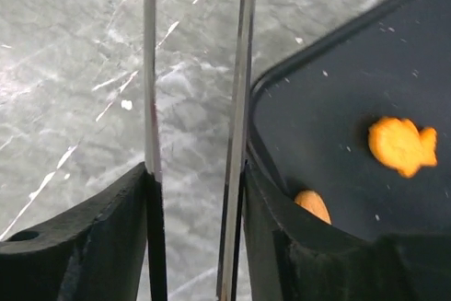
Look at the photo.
A vertical line starts at the photo's centre and slides sideways. To reach a side edge without ever crossing the fish-shaped orange pastry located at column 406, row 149, which way should it slide, left or right?
A. right
B. left
Answer: B
Sharing only one half of the picture, right or left, which half would mostly show the fish-shaped orange pastry?
A. right
B. left
Answer: A
